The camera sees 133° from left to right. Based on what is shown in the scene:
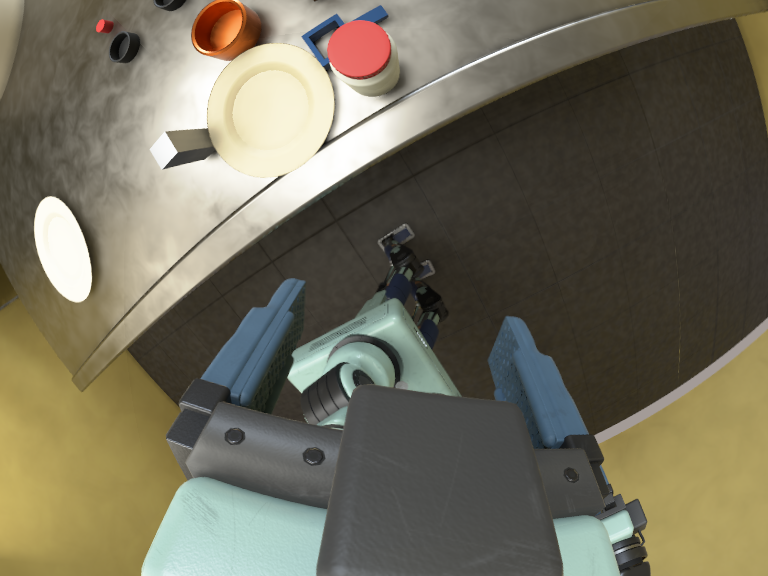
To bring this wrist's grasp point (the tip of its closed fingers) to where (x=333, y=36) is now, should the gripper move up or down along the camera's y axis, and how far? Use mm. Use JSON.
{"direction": "up", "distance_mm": 285}

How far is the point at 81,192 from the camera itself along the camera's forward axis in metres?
0.522

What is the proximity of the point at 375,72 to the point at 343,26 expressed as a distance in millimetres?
66

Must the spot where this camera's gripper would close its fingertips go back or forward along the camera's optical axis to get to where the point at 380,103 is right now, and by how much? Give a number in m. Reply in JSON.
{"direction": "forward", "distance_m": 0.285}

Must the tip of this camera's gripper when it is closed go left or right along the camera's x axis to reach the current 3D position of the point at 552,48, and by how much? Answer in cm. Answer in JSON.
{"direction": "right", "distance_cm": 24.3}

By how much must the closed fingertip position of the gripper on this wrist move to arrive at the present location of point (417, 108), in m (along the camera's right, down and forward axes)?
(0.039, -0.274, 0.269)

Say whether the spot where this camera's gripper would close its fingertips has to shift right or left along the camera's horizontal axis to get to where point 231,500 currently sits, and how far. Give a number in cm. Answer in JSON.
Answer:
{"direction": "left", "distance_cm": 3.7}

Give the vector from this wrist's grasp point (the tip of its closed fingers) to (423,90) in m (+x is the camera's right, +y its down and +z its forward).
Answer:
(0.047, -0.299, 0.257)

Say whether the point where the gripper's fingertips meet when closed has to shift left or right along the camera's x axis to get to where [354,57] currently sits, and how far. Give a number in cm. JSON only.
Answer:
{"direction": "left", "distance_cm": 4.0}

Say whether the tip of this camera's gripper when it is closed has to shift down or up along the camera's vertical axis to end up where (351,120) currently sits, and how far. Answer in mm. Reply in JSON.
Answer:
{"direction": "up", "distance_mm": 270}

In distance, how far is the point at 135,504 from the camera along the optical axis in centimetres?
144.1

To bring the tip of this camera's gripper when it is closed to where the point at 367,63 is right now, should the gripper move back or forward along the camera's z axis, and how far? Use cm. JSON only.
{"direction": "forward", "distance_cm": 13.6}

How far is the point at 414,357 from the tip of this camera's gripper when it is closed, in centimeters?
53.0

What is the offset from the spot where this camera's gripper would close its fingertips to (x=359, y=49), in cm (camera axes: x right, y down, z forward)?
(-3.5, -26.8, 12.9)

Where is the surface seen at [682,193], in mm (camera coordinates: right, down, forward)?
(1618, -512, 1228)

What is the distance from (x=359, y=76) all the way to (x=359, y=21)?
6.6cm

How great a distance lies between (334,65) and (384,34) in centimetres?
6.3

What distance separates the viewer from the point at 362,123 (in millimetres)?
442

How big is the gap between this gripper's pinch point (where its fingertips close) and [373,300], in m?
0.762

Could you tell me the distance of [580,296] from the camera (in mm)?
1549
